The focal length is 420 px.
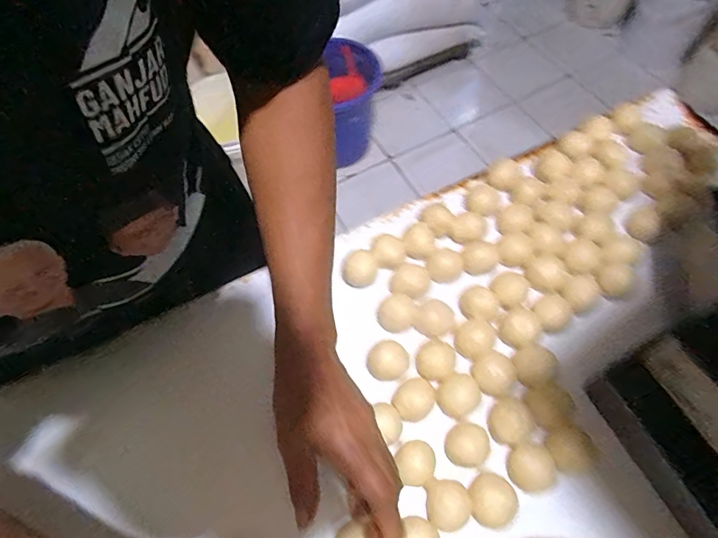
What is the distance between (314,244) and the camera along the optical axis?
0.356m

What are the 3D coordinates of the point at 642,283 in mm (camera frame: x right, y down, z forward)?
(326, 16, 485)

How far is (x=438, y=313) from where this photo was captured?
0.483m

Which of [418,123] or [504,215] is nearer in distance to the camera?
[504,215]

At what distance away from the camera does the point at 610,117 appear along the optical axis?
60.4 cm

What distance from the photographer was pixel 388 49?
5.983 feet

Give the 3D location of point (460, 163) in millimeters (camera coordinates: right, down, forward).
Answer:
(365, -381, 1523)

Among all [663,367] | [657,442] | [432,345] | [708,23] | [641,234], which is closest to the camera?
[663,367]

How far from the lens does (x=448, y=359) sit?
1.519 ft

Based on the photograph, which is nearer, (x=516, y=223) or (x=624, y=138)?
(x=516, y=223)

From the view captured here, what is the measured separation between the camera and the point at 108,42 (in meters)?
0.203

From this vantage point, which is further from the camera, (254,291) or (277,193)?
(254,291)

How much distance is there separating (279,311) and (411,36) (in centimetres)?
177.5

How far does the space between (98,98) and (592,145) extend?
0.599 meters

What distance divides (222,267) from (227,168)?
0.407 ft

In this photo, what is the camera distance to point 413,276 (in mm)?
505

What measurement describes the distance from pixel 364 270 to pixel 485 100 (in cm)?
161.1

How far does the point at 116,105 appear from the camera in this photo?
0.745 ft

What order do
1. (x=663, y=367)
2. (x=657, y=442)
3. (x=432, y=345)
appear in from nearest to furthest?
1. (x=663, y=367)
2. (x=657, y=442)
3. (x=432, y=345)

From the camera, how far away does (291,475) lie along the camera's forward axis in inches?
12.74

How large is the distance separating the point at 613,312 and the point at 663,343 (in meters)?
0.176

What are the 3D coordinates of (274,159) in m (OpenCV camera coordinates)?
(-0.071, -0.091, 0.351)

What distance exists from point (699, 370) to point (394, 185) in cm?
129.4
